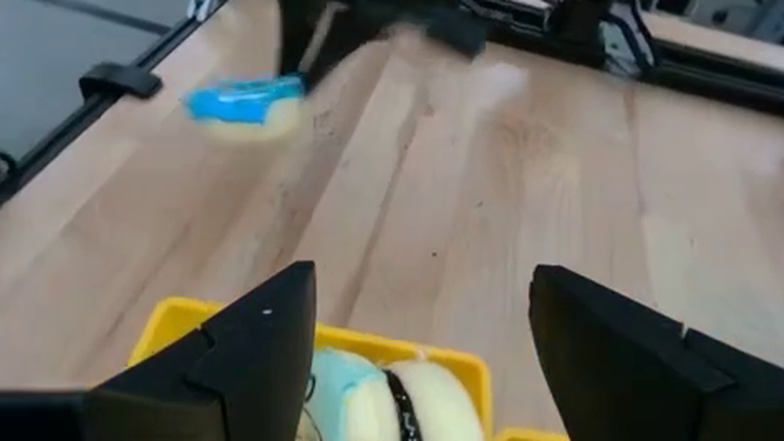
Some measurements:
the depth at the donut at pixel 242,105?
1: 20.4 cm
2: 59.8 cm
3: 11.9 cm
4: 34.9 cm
4: 34.9 cm
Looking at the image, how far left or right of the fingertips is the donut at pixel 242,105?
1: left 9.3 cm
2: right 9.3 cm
1: left 9.3 cm
